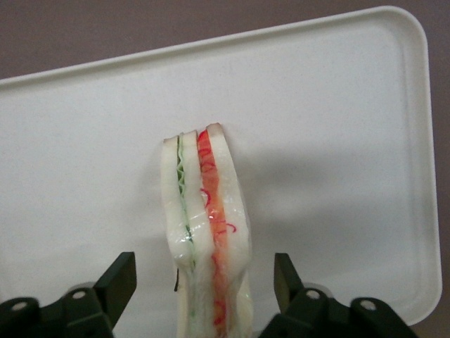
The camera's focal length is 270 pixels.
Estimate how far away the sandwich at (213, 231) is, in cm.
15.7
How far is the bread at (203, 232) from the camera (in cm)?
15.7
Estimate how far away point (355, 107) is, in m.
0.22
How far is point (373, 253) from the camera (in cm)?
23.9
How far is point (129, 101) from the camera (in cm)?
20.7
